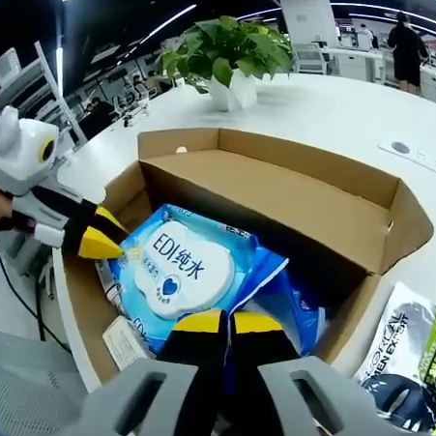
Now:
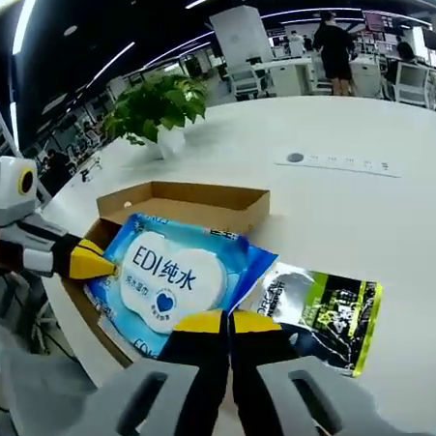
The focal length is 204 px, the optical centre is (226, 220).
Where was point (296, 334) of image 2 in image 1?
[406, 391]
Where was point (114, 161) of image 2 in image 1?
[165, 109]
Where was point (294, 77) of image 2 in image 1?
[362, 69]
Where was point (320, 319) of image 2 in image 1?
[431, 371]
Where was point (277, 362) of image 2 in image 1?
on the gripper
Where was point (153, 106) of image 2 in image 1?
[227, 48]
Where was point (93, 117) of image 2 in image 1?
[144, 72]
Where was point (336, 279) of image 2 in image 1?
out of view
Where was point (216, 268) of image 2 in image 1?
moved
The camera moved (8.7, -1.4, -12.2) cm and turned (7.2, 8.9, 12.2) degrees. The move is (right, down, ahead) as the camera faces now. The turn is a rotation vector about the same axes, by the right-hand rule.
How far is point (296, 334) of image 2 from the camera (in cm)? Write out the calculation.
In image 1: (406, 391)
Lens distortion: too large to triangulate
Depth by eye ≈ 19.9 cm
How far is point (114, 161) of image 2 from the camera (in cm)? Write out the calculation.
In image 1: (165, 109)
Lens distortion: too large to triangulate
Depth by eye ≈ 97.1 cm
